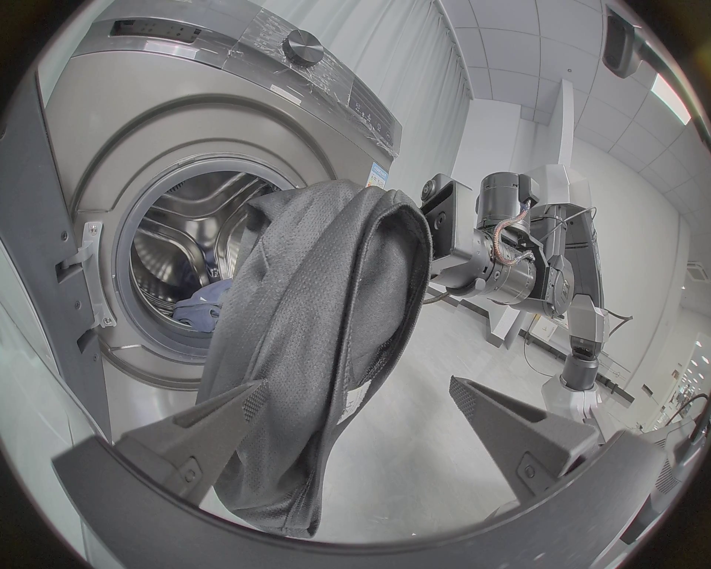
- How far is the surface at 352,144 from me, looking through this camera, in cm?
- Roughly 30.4 centimetres
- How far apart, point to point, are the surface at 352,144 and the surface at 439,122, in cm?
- Roughly 175.3 centimetres
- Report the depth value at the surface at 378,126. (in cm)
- Roughly 32.2 centimetres
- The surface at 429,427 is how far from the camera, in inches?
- Roughly 23.8 inches
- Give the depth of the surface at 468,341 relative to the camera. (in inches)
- Roughly 57.7 inches
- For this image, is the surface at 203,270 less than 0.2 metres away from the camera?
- No
